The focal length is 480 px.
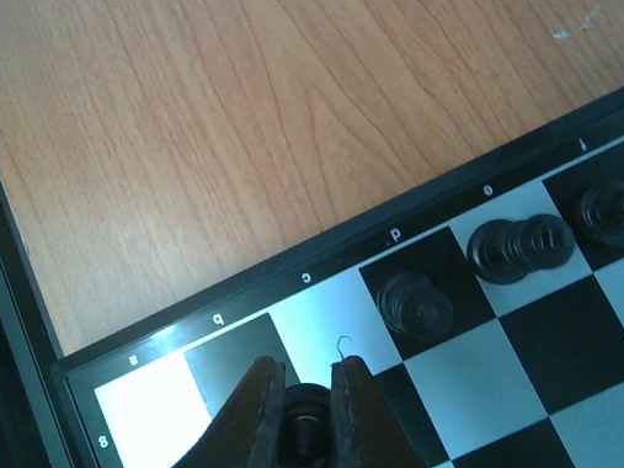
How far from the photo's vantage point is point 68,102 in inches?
7.31

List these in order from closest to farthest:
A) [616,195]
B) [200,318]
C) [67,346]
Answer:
1. [616,195]
2. [200,318]
3. [67,346]

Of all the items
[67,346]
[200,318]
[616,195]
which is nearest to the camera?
[616,195]

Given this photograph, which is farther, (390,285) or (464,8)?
(464,8)

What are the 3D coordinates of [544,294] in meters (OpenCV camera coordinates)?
(0.070, 0.018, 0.146)

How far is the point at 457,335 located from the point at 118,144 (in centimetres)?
13.9

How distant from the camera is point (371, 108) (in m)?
0.173

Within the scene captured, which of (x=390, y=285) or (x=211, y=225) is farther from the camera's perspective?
(x=211, y=225)

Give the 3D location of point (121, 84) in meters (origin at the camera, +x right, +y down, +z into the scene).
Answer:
(-0.074, -0.058, 0.184)

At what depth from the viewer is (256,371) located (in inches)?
3.32

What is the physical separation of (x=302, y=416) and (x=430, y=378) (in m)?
0.069

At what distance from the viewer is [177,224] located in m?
0.177

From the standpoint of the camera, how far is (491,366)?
147 millimetres

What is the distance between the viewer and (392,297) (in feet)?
0.456

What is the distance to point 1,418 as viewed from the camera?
7.49 inches

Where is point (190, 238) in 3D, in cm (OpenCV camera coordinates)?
(-4.5, 0.2, 17.7)

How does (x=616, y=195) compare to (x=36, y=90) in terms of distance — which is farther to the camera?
(x=36, y=90)

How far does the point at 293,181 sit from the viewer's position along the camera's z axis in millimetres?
174

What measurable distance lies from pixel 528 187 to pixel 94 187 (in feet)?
0.505

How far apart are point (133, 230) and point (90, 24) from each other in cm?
8.6

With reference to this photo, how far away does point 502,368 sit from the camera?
0.146 metres

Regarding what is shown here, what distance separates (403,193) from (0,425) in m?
0.179

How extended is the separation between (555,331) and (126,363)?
0.443 ft
